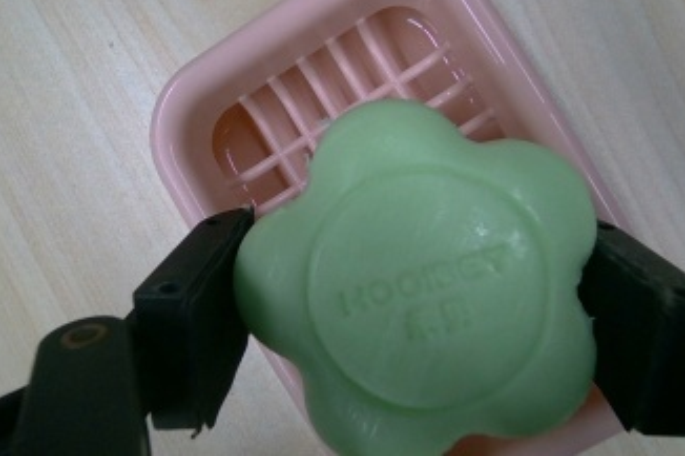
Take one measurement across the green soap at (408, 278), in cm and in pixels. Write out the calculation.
Real span ≈ 5.6 cm
Endpoints: (236, 278), (578, 278)
Span in the image = 578 - 236 = 342 px
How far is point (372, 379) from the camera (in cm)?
6.8
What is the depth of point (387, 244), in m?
0.068
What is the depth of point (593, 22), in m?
0.128
